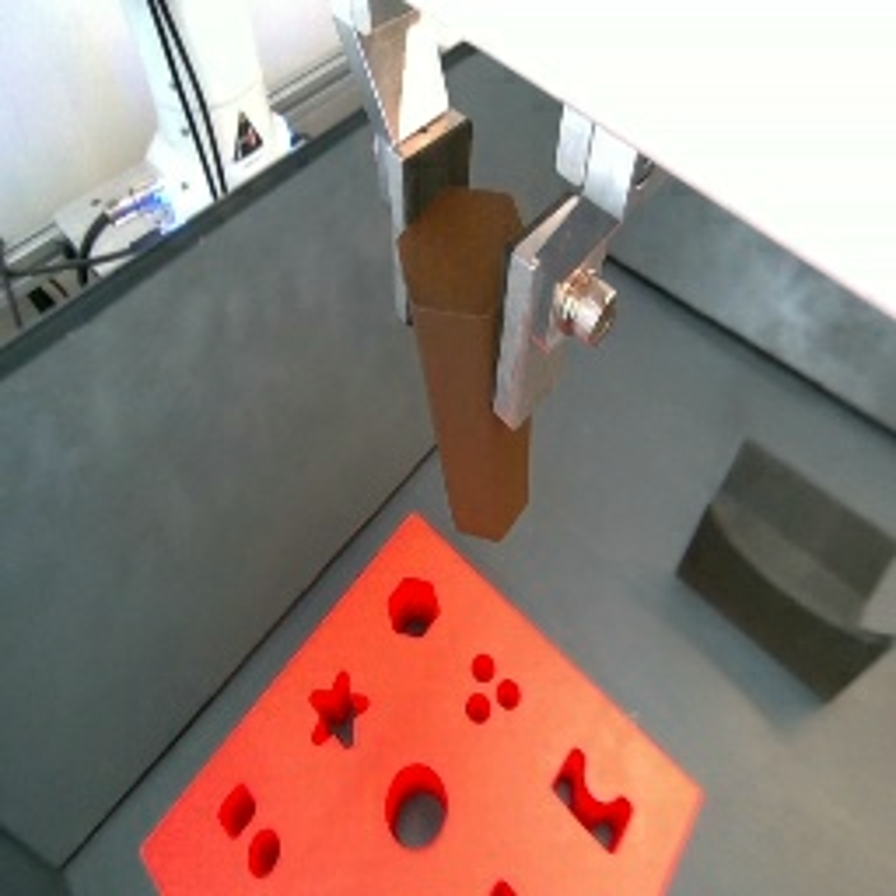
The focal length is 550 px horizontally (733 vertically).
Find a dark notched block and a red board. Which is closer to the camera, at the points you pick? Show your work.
Dark notched block: pixel (782, 558), depth: about 43.5 cm
Red board: pixel (425, 684), depth: about 35.1 cm
Compare the depths: 35.1 < 43.5
Closer: red board
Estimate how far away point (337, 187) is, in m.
0.451
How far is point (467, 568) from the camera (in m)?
0.389
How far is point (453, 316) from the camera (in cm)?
12.6
